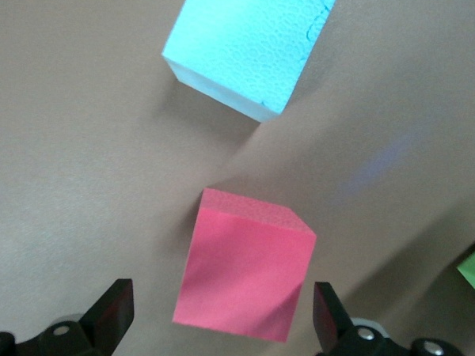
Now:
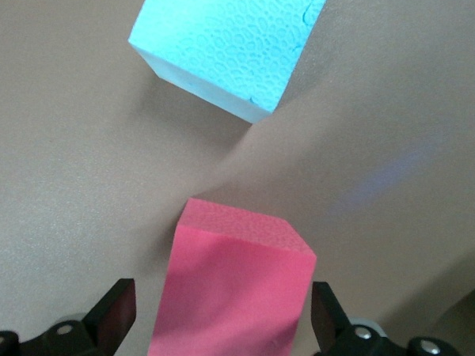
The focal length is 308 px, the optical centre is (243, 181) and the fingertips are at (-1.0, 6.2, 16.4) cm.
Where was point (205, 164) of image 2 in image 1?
[219, 158]
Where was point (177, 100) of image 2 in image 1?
[195, 101]
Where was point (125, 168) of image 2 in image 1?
[148, 161]
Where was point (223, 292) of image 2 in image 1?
[237, 265]
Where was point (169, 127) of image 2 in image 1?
[187, 125]
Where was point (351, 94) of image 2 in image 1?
[348, 97]
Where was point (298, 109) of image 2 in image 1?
[301, 110]
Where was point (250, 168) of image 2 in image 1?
[258, 162]
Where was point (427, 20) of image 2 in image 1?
[417, 32]
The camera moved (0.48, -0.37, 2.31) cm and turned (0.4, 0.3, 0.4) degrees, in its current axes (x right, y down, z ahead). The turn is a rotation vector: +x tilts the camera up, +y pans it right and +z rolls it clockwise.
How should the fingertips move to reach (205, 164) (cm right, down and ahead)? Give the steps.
Same point in image 1: (219, 158)
Lens distortion: small, but the parallax is too slight for a reliable depth
Depth by eye ≈ 17.4 cm
Right of the camera = (x − centre x) × depth ÷ focal length = (205 − 243) × 17.4 ÷ 308 = -2.1 cm
Down from the camera = (y − centre y) × depth ÷ focal length = (164 − 181) × 17.4 ÷ 308 = -1.0 cm
From the fingertips = (right, down, depth) − fingertips = (-2.1, -1.0, 17.4) − (-1.0, 6.2, 16.4) = (-1.1, -7.2, 1.0) cm
Is that point where the fingertips would close? no
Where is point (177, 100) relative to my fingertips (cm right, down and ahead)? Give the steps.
Same point in image 1: (195, 101)
Lens distortion: small
Without the rotation = (195, 101) rotated by (-0.4, -0.3, -0.4) degrees = (193, 104)
Shift in x = 193 − 177 = 16 px
Pixels from centre = 193 − 243 = -50 px
Depth = (focal length × move right − pixels from centre × move ahead) ÷ shift = (308 × 0.48 − (-50) × 2.31) ÷ 16 = (147.84 − (-115.5)) ÷ 16 = 263.34 ÷ 16 = 16.5 cm
Right of the camera = (x − centre x) × depth ÷ focal length = (177 − 243) × 16.5 ÷ 308 = -3.5 cm
Down from the camera = (y − centre y) × depth ÷ focal length = (100 − 181) × 16.5 ÷ 308 = -4.3 cm
From the fingertips = (right, down, depth) − fingertips = (-3.5, -4.3, 16.5) − (-1.0, 6.2, 16.4) = (-2.5, -10.5, 0.1) cm
Is that point where the fingertips would close? no
